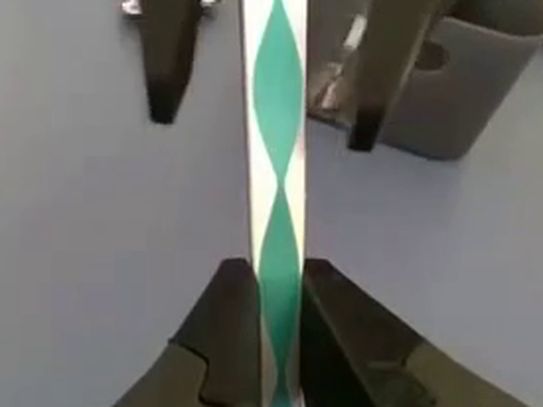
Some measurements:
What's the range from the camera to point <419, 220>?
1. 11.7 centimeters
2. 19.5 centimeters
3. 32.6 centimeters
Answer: 3.
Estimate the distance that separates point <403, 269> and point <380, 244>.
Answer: 1.7 centimeters
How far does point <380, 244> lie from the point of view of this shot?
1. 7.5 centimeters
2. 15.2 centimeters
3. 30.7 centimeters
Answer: 3.
